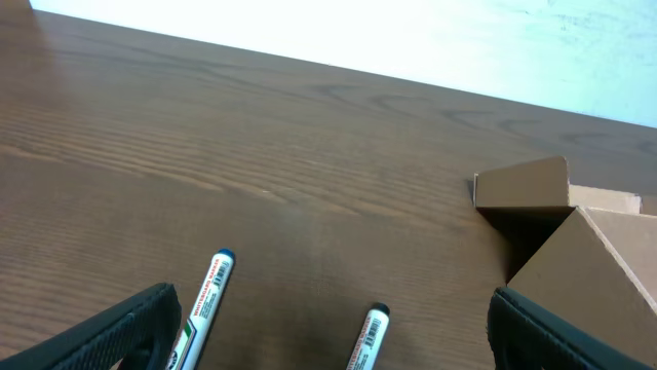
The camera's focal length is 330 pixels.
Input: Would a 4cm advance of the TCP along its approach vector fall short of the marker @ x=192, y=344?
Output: yep
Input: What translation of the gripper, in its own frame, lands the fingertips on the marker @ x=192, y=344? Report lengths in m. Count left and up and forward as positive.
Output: +0.085, -0.106, +0.069
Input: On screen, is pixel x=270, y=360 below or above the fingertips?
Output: below
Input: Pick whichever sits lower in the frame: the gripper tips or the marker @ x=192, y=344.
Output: the marker @ x=192, y=344
